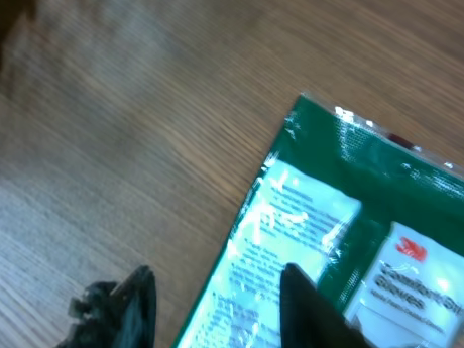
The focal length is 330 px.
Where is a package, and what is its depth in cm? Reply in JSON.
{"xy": [362, 211], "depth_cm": 17.6}
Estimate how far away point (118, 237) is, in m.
0.192
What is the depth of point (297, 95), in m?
0.192
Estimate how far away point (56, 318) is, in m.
0.192
